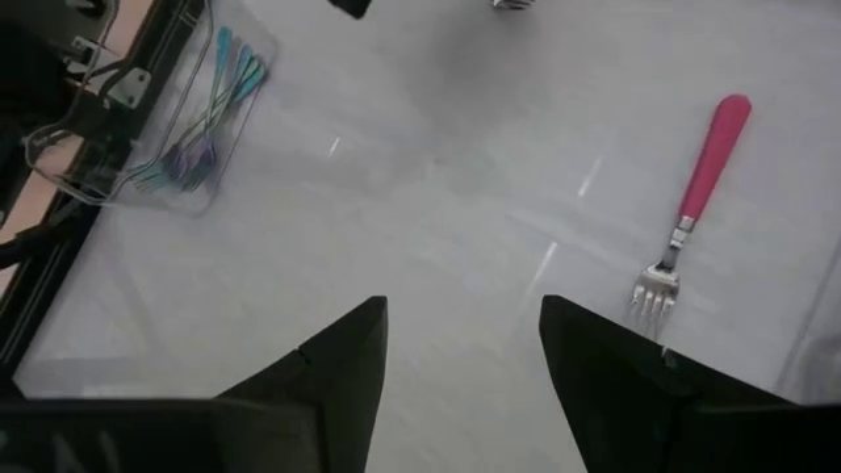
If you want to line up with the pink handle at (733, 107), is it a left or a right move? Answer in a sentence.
To center on the pink handle at (733, 107), the arm must translate right.
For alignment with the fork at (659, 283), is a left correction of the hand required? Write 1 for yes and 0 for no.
0
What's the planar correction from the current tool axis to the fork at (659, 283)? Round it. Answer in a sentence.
Aligning the claw with the fork at (659, 283) in the end effector's frame takes 16cm to the right and 8cm down.
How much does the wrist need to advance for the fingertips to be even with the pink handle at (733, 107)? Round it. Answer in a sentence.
Projected onto the approach axis, the distance from the fingertips to the pink handle at (733, 107) comes to 21cm.
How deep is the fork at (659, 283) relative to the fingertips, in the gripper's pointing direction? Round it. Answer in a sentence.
Projected onto the approach axis, the distance from the fingertips to the fork at (659, 283) comes to 17cm.
